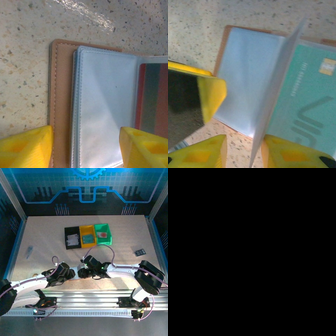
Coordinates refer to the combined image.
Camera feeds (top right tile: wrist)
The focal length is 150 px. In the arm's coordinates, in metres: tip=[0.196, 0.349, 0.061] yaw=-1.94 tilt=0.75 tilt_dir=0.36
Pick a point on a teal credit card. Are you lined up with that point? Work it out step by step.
Teal credit card: pixel (316, 104)
Where the gripper would land if lowered vertically: (270, 129)
Offset right in the picture ≈ 0.039 m
Offset up in the picture ≈ 0.022 m
Picture right, in the arm's axes = (cos(yaw), sin(yaw)) = (cos(-1.94), sin(-1.94)) = (-0.361, -0.933)
Picture up, in the arm's axes = (-sin(yaw), cos(yaw)) = (0.933, -0.361)
Move = offset right × picture right + offset up × picture up = 0.039 × (-0.361, -0.933) + 0.022 × (0.933, -0.361) = (0.006, -0.044) m
Target = tip + move = (0.196, 0.349) + (0.006, -0.044) = (0.202, 0.305) m
Distance to move = √(0.006² + (-0.044)²) = 0.044 m
Lined up (within 0.02 m)? 0.044 ≥ 0.02, so no
